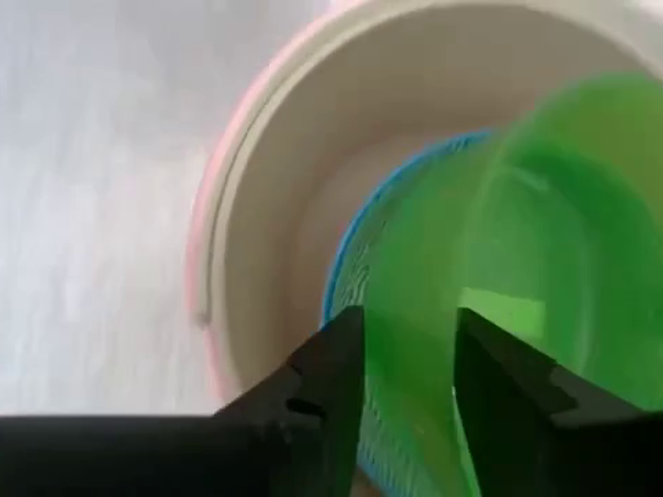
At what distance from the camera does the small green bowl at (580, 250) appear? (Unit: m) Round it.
About 0.14 metres
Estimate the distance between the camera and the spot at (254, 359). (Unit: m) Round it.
About 0.13 metres
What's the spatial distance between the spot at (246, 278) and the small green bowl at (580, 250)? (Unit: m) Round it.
About 0.11 metres
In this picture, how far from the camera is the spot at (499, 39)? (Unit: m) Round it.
About 0.15 metres
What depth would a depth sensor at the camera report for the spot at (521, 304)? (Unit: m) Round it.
About 0.14 metres
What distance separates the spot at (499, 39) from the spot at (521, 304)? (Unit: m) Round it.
About 0.09 metres
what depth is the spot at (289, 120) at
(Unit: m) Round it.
About 0.14 metres
